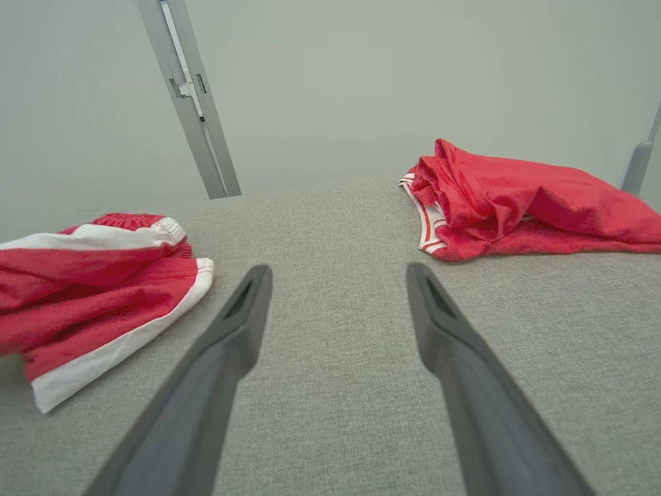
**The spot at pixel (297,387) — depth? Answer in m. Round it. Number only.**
0.21

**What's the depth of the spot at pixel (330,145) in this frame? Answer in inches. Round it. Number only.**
29

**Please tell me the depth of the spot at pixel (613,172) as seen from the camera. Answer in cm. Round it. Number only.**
82

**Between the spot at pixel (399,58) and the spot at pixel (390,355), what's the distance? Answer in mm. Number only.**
626

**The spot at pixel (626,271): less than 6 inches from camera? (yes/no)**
no

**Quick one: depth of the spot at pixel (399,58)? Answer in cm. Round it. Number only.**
66

